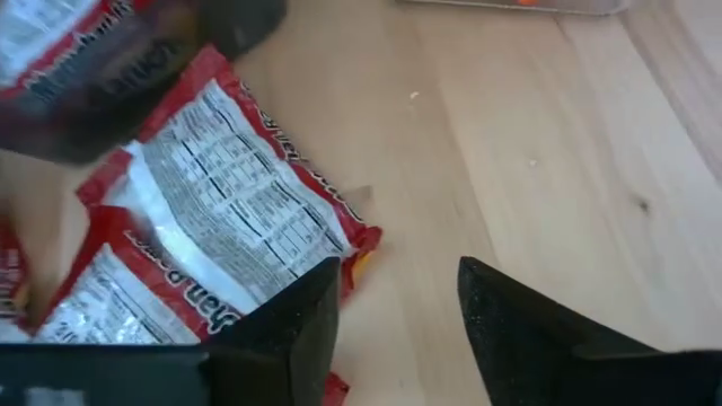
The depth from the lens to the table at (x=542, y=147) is 17.2cm.
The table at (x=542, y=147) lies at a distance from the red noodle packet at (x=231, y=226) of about 14.6cm.
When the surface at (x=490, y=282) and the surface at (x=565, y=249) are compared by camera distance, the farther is the surface at (x=565, y=249).
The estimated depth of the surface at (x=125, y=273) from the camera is 14.7cm.
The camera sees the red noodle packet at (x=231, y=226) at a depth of 15.5cm.
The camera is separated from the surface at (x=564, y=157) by 16.9cm.
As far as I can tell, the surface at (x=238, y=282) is 15.5cm from the camera.
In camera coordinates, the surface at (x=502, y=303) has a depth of 7.8cm.
